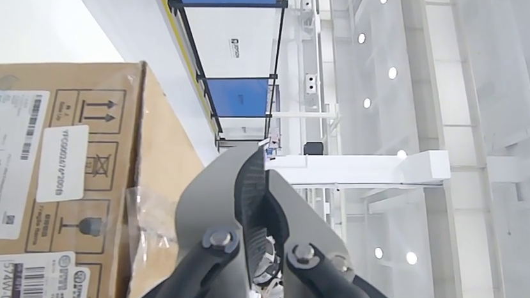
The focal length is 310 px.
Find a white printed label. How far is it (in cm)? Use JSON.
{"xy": [61, 180], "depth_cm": 18.2}
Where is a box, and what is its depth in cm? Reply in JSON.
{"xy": [7, 253], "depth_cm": 16.9}
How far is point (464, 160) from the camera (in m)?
4.76
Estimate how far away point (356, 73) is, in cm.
684.3
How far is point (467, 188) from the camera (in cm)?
468.1
